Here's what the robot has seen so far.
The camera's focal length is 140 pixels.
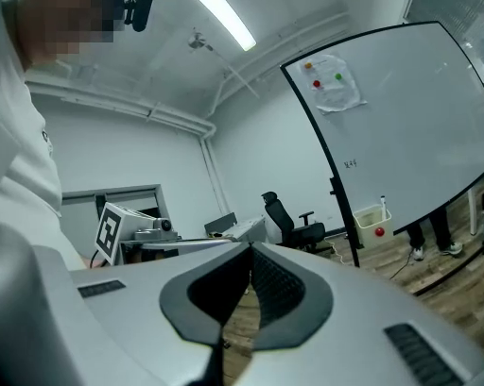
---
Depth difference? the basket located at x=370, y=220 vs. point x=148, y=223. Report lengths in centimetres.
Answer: 21.7 cm
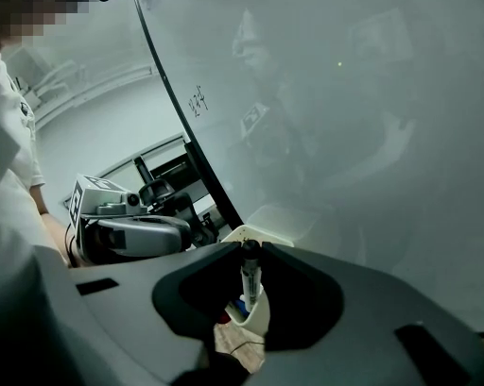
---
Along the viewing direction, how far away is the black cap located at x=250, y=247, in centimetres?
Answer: 10.7 cm
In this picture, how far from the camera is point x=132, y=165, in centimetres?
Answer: 185.1 cm
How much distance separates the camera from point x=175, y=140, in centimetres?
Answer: 213.9 cm
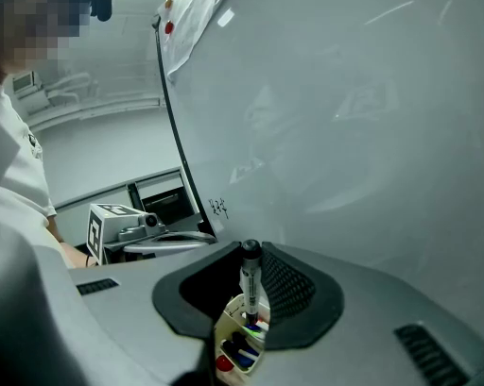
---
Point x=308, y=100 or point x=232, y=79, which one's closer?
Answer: point x=308, y=100
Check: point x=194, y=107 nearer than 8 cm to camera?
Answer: no
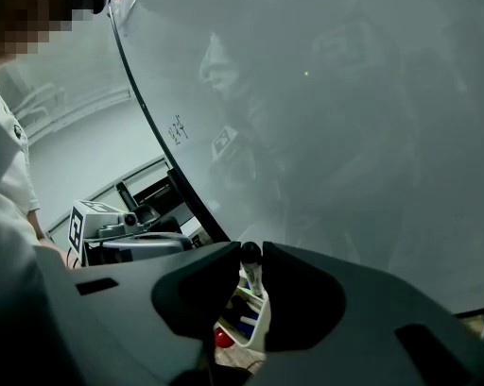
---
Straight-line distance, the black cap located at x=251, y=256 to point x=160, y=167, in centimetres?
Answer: 246.3 cm
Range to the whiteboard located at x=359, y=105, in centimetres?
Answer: 4.3 cm
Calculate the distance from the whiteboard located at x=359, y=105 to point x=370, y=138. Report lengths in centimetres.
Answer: 1.6 cm
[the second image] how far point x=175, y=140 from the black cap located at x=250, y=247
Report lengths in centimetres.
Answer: 246.8 cm
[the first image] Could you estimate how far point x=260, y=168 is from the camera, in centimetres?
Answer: 261.1 cm
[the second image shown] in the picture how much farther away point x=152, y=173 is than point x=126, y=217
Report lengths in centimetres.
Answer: 187.3 cm
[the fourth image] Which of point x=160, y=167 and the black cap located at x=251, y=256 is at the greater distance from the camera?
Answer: point x=160, y=167
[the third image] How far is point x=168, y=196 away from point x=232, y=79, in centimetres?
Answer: 242.4 cm
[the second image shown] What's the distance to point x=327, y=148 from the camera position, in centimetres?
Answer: 7.2 cm
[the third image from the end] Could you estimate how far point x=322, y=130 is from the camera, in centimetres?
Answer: 6.7 cm
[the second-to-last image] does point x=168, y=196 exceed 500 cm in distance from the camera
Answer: no
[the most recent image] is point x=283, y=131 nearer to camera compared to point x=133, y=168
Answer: yes
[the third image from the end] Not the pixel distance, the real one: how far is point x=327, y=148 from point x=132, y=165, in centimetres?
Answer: 247.2 cm
